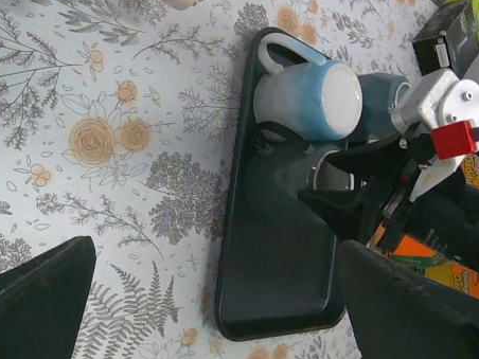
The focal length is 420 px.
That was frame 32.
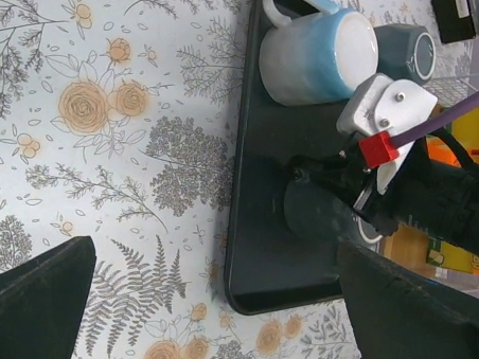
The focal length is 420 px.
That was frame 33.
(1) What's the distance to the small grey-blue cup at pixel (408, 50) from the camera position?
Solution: 0.423 metres
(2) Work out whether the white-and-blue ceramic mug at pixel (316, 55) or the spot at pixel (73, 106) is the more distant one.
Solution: the white-and-blue ceramic mug at pixel (316, 55)
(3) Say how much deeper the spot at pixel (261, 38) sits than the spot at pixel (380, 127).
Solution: 0.168 metres
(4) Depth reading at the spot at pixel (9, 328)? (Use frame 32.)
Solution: 0.087 metres
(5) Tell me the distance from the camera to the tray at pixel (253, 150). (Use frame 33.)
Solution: 0.437 metres
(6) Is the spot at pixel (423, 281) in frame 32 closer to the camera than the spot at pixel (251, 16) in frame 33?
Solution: yes
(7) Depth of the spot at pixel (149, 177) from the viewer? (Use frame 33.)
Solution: 0.358 metres
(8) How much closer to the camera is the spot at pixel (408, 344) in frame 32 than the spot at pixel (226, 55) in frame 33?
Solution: 0.313 metres
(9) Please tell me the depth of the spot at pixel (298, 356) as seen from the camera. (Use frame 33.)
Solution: 0.514 metres
